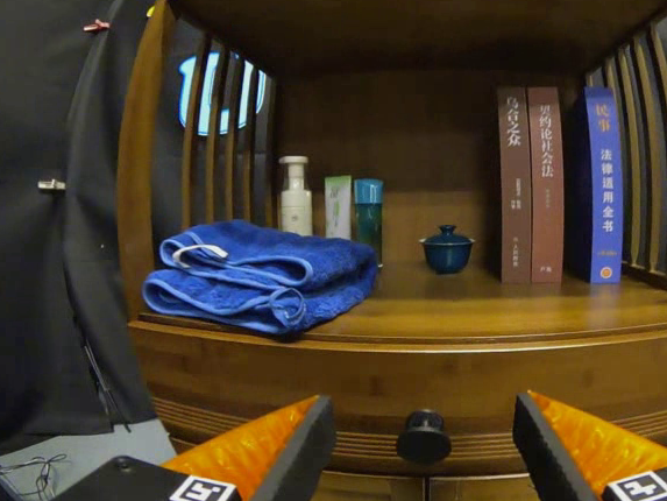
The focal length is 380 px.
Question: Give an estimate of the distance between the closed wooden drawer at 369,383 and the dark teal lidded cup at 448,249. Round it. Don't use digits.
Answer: Twenty-six centimetres

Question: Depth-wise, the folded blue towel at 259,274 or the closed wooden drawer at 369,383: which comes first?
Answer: The closed wooden drawer

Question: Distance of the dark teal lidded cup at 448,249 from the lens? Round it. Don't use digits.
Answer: Forty-seven centimetres

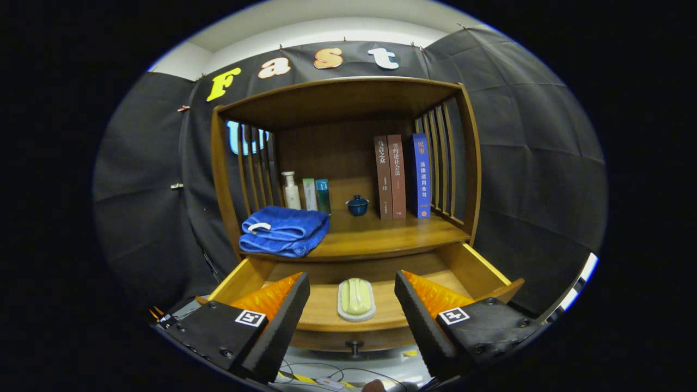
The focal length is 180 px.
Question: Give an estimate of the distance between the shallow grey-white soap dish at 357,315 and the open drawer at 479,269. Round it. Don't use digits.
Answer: Twenty-five centimetres

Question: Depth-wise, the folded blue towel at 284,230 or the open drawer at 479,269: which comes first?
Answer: The open drawer

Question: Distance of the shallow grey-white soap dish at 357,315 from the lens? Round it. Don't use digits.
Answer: Twenty-six centimetres

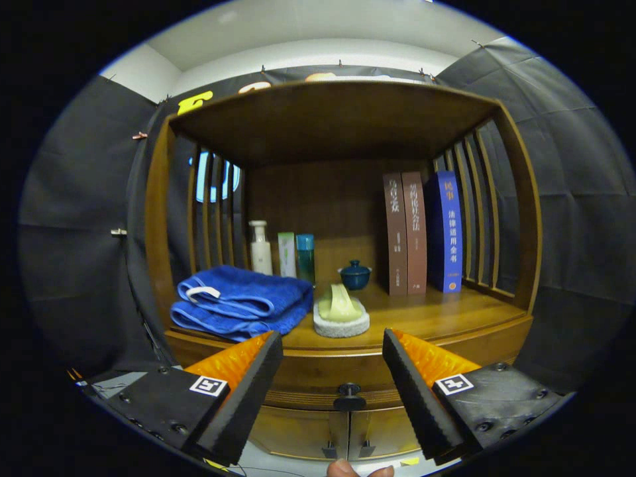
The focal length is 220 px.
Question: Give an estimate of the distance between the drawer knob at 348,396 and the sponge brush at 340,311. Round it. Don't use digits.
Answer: Twelve centimetres

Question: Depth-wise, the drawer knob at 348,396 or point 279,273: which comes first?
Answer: The drawer knob at 348,396

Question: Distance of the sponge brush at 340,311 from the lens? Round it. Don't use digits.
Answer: Twenty-five centimetres

